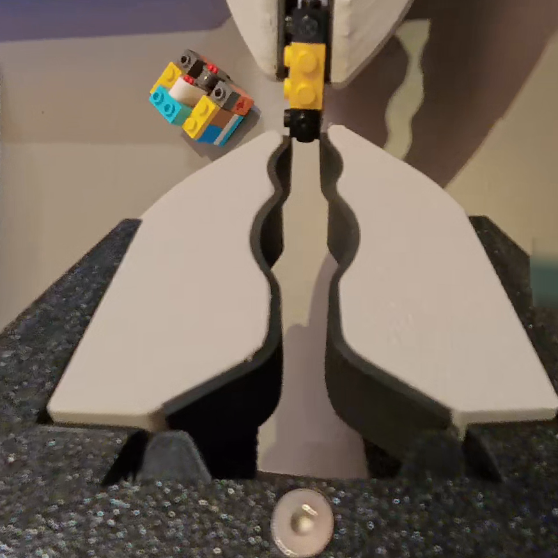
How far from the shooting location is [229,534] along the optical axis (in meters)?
0.056

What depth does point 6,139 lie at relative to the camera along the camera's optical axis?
25.1 centimetres

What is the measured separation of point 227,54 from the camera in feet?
0.720

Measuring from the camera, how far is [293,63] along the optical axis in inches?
4.55

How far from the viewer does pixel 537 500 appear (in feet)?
0.197

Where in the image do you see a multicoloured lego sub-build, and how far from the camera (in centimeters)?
(202, 100), 19.2 centimeters

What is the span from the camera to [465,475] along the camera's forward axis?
66 millimetres

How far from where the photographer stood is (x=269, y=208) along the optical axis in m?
0.098

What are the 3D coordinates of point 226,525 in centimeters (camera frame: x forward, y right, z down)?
(5.6, -0.5, 2.2)

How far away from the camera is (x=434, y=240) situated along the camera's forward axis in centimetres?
8.9

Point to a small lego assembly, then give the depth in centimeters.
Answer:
[303, 80], 11.7 centimeters

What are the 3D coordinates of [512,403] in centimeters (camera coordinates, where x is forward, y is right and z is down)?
(6.8, 2.9, 1.5)
